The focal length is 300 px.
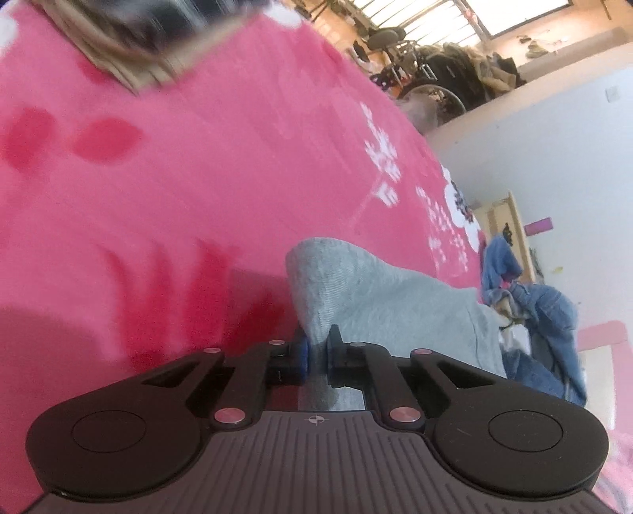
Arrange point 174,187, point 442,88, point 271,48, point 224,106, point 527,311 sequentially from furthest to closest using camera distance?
point 442,88 → point 527,311 → point 271,48 → point 224,106 → point 174,187

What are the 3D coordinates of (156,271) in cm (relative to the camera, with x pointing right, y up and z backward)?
(-9.7, -0.7, -16.1)

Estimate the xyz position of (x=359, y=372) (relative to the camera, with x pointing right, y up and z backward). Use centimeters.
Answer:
(1.4, -3.8, -9.4)

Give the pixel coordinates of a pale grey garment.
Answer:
(379, 292)

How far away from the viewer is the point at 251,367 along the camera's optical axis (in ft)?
0.273

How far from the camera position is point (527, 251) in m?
1.087

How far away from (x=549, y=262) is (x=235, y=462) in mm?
1764

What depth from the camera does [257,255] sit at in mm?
216

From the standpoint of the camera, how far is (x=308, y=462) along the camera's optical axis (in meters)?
0.046

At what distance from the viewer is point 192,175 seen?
19.5 centimetres

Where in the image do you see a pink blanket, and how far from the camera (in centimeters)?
(197, 178), 19.8 centimeters

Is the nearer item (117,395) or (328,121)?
(117,395)

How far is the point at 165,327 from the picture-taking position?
0.154 m

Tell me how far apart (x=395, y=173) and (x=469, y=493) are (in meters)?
0.421

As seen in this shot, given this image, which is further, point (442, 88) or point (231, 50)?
point (442, 88)

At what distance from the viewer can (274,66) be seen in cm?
29.4

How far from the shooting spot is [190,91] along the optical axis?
20.9 cm

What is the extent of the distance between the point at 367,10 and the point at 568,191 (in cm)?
231.0

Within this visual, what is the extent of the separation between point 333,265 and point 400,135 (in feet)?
1.321
